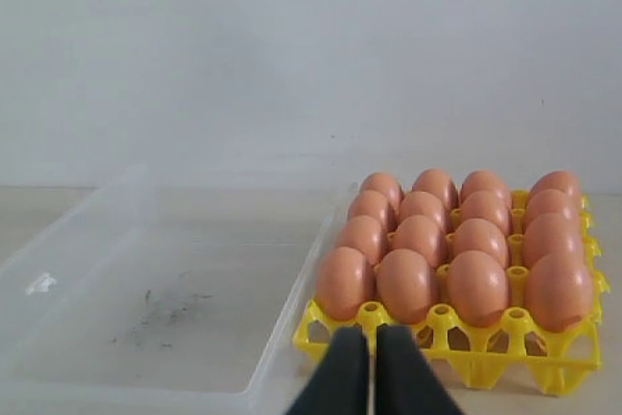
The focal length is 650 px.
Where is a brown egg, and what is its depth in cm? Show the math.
Location: (408, 288)
Endpoints: (386, 254), (425, 313)
Size in pixels = sqrt((425 - 386)^2 + (313 - 254)^2) = 71 px
Real size ≈ 5.0 cm
Depth = focal length * real size / size in pixels = 650 * 5.0 / 71 = 45.8 cm
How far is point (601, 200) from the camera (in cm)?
66.2
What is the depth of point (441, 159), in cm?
69.5
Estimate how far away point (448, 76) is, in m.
0.65
